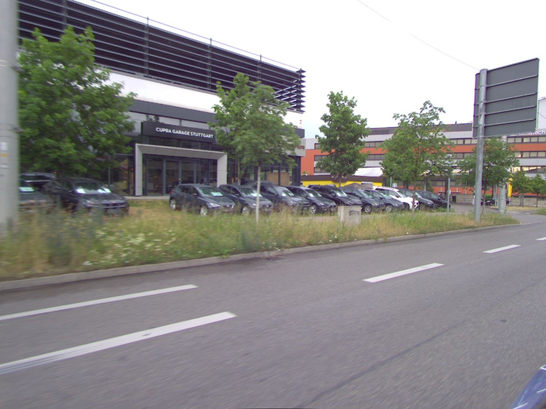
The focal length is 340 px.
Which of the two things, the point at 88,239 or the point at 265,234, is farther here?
the point at 265,234

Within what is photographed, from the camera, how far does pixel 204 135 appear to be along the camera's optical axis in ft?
92.8

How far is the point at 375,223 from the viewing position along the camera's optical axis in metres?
14.0

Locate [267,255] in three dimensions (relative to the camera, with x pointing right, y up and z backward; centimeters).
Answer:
(-16, -131, -898)

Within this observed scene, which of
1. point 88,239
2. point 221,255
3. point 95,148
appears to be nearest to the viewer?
point 88,239

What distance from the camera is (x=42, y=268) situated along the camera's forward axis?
624cm

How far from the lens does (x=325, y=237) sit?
10642mm

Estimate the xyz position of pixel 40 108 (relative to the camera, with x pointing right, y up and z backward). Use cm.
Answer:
(-924, 368, -1363)

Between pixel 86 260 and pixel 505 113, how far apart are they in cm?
2148

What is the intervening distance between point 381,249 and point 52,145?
13.5 m

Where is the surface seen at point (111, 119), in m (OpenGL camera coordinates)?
(-7.51, 3.81, -15.89)

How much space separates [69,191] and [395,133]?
14468 millimetres

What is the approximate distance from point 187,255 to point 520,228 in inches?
771

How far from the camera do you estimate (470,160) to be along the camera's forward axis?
73.3ft

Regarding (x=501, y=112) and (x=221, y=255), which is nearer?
(x=221, y=255)

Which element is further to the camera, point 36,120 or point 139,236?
point 36,120

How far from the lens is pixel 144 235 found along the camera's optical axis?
8198 mm

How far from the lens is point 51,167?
14322 millimetres

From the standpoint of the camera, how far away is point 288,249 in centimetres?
949

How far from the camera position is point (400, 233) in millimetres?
13465

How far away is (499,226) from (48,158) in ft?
76.7

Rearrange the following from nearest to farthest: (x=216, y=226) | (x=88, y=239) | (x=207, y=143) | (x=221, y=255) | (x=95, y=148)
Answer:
(x=88, y=239)
(x=221, y=255)
(x=216, y=226)
(x=95, y=148)
(x=207, y=143)

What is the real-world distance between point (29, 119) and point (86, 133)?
2.04 m
